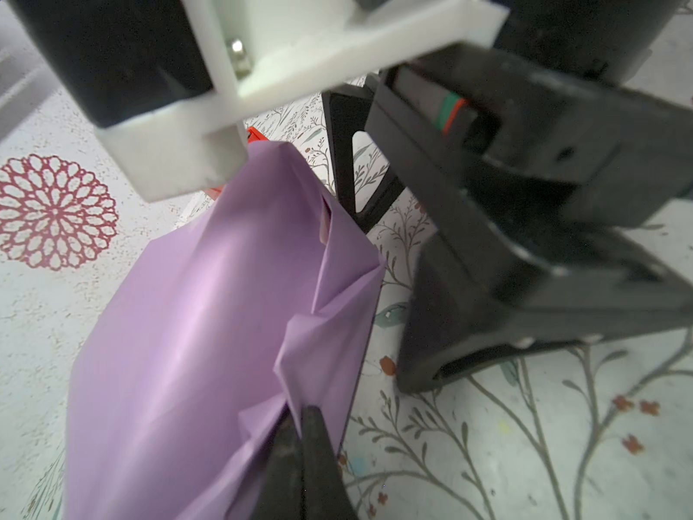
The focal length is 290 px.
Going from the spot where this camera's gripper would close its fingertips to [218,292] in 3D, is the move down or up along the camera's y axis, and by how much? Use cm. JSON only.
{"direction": "up", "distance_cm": 4.0}

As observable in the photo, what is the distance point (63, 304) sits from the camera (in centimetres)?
38.5

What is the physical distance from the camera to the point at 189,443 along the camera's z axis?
7.8 centimetres

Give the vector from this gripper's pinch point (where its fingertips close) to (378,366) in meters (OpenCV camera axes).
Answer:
(0.026, -0.004, 0.041)

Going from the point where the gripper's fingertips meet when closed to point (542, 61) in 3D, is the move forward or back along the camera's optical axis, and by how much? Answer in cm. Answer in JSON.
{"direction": "back", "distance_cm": 4.0}

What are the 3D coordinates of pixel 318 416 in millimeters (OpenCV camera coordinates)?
(-9, 43, 86)

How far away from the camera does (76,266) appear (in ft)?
1.320

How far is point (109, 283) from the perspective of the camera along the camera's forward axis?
432 mm

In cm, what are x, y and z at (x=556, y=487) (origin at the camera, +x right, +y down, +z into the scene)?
(5.6, 5.8, 8.8)

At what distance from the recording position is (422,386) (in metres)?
0.109

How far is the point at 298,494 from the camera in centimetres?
6.1

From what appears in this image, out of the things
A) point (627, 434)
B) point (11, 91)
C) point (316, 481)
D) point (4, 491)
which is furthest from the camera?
point (11, 91)

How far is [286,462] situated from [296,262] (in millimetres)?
60

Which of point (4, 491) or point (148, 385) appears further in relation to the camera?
point (4, 491)

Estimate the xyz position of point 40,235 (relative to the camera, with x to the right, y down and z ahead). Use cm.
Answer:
(-45.3, -3.3, 37.5)

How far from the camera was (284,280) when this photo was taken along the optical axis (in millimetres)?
104

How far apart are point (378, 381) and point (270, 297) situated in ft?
0.211

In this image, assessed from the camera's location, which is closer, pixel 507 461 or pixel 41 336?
pixel 507 461

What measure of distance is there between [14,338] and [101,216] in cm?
19.8

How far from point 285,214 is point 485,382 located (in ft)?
0.299

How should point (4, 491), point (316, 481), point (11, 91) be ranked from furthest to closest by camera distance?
point (11, 91) → point (4, 491) → point (316, 481)

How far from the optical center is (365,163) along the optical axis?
0.226 m

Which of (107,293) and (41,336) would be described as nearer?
(41,336)

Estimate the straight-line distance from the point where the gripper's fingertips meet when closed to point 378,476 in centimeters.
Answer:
4.0

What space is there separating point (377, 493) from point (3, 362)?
20.33 inches

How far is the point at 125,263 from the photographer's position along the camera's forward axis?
453mm
